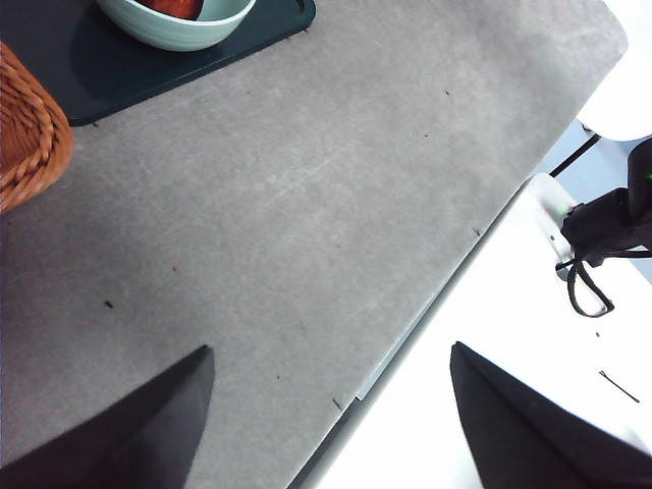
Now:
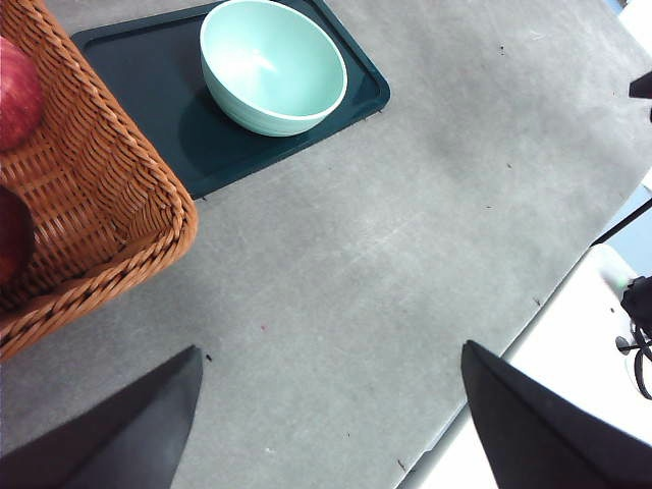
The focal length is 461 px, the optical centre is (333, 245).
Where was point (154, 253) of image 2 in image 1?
[15, 177]
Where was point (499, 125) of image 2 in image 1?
[437, 50]
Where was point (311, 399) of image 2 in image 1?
[234, 343]
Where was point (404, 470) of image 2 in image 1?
[340, 408]
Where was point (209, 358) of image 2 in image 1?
[109, 304]
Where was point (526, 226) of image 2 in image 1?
[465, 155]
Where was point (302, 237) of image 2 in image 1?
[218, 169]
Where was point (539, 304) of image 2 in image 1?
[479, 234]
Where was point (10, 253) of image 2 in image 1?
out of view
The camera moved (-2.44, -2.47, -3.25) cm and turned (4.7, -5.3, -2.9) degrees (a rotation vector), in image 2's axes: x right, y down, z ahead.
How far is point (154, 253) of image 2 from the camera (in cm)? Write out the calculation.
Same point in image 1: (15, 177)
Lens distortion: small
With the camera's turn undone = (15, 177) rotated by (-4.7, 5.3, 2.9) degrees = (80, 204)
Parallax in x = 80 - 154 = -74 px
Pixels from centre = 80 - 333 = -253 px
Depth = (focal length × move right - pixels from centre × move ahead) / parallax = (461 × (-2.44) - (-253) × (-3.25)) / (-74) = (-1124.84 - 822.25) / (-74) = -1947.09 / (-74) = 26.3 cm
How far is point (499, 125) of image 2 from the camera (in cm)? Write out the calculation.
Same point in image 1: (437, 50)
Lens distortion: small
With the camera's turn undone = (437, 50) rotated by (-4.7, 5.3, 2.9) degrees = (488, 95)
Parallax in y = 95 - 125 = -30 px
Pixels from centre = 95 - 245 = -150 px
Depth = (focal length × move down - pixels from centre × move ahead) / parallax = (461 × (-2.47) - (-150) × (-3.25)) / (-30) = (-1138.67 - 487.5) / (-30) = -1626.17 / (-30) = 54.2 cm
